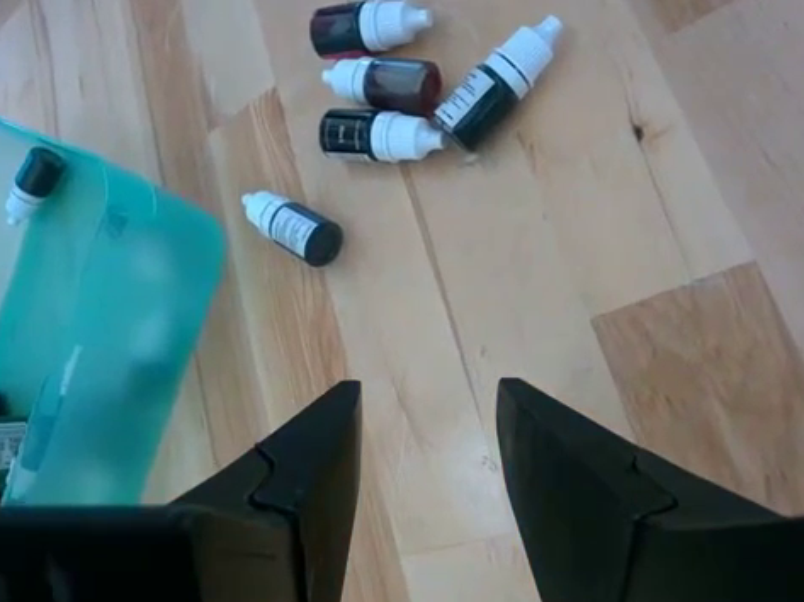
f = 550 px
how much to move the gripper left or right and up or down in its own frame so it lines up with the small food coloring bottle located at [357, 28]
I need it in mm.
Move 20 mm to the left and 85 mm up.
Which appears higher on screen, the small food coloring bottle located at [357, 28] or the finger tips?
The small food coloring bottle located at [357, 28] is higher in the photo.
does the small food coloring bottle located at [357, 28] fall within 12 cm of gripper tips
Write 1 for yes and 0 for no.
0
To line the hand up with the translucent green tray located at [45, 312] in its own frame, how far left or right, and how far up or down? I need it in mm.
To line the gripper up with the translucent green tray located at [45, 312] in its own frame, it should move 206 mm to the left and 53 mm down.
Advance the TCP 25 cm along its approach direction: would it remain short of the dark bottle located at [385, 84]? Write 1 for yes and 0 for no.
0
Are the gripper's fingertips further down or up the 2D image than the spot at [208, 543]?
The gripper's fingertips are further up in the 2D image.
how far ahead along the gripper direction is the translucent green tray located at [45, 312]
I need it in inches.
Roughly 7.9 in.
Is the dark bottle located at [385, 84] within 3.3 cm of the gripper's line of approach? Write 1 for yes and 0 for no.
0
